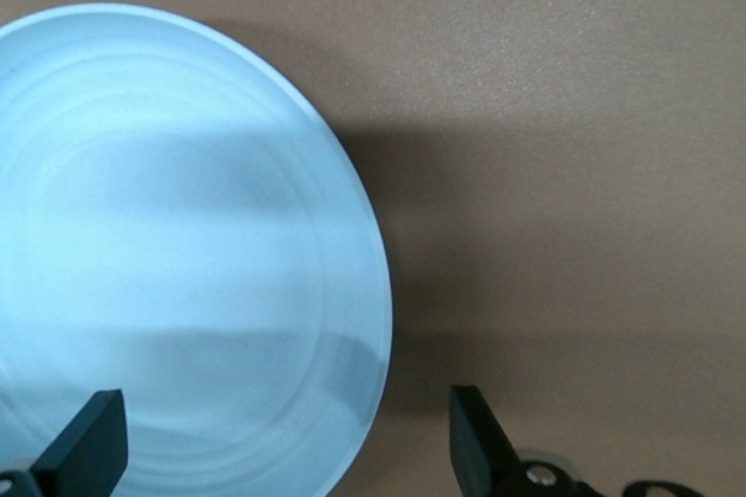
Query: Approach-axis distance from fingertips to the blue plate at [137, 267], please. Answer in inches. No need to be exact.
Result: approximately 2 inches
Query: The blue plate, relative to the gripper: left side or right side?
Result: left
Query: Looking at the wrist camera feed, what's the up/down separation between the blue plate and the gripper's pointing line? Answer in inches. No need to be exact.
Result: up by 1 inch
